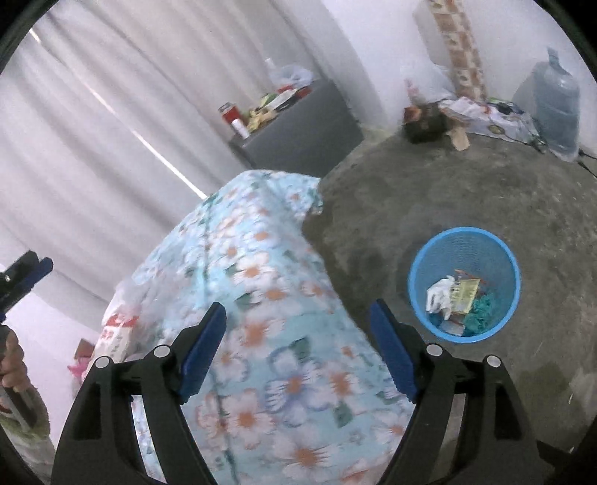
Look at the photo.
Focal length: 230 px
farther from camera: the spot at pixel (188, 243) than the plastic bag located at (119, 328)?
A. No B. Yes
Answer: B. Yes
